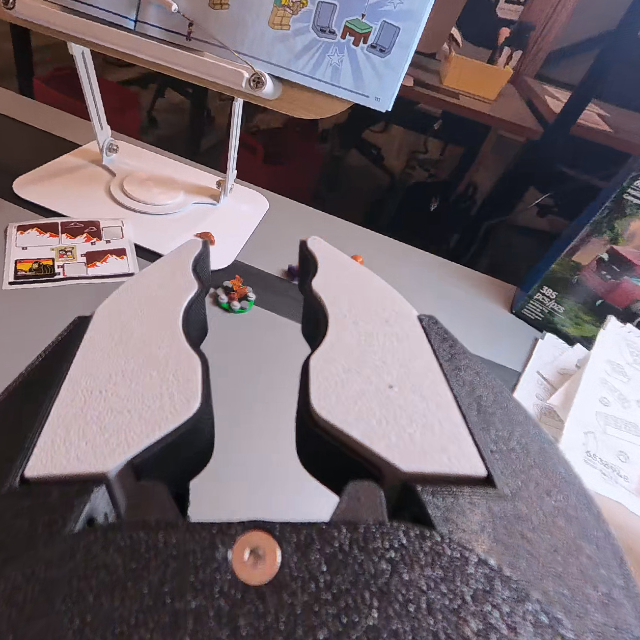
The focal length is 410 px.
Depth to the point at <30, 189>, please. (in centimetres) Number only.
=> 33.5
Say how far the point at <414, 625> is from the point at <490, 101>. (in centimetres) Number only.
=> 172.9
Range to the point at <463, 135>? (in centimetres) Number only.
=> 146.3
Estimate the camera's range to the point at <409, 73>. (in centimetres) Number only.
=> 141.0
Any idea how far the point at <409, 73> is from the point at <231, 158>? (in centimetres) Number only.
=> 132.0
